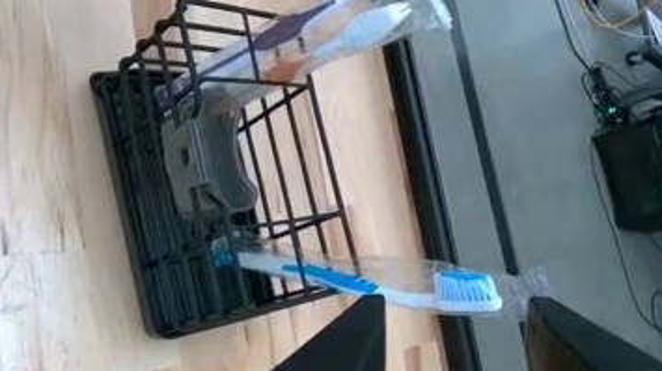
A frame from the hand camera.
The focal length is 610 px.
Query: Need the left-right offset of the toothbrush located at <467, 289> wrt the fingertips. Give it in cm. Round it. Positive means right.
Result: +2
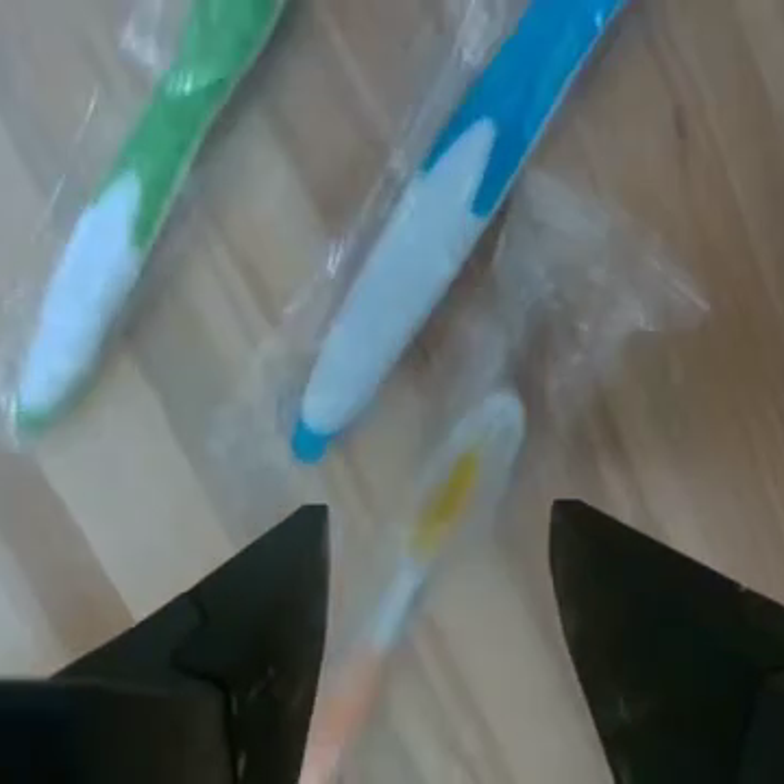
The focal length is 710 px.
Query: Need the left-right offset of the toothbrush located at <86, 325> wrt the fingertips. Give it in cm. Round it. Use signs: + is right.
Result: -7
